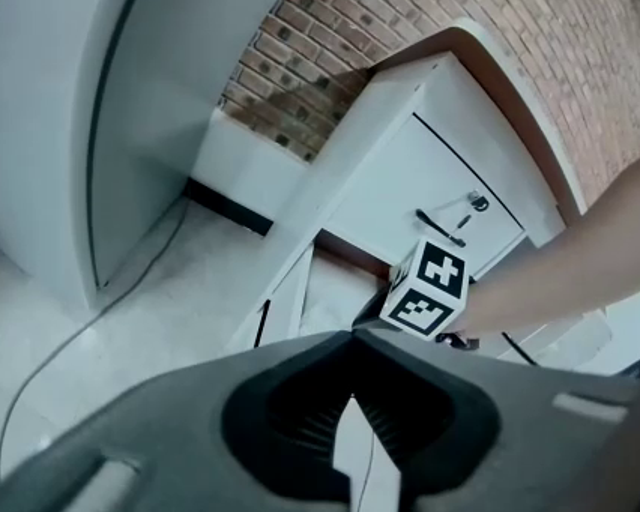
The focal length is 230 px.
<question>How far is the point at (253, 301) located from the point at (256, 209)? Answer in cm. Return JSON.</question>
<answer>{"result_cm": 46.0}</answer>
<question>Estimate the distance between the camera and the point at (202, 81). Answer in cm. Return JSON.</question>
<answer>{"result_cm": 41.2}</answer>
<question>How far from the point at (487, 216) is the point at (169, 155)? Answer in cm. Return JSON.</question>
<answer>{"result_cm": 71.2}</answer>
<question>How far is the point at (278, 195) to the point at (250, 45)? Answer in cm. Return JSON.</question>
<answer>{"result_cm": 51.1}</answer>
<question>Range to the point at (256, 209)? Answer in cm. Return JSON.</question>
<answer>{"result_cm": 84.2}</answer>
